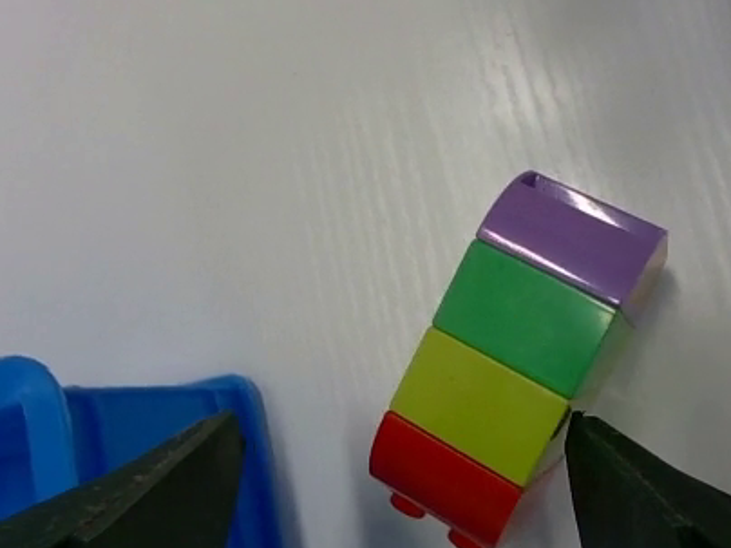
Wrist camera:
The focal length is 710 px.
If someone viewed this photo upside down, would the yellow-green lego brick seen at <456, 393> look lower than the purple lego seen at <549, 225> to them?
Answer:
no
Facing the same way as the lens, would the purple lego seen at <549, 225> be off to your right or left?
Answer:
right
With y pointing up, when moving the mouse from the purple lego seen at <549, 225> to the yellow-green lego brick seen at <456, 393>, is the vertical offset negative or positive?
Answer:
negative
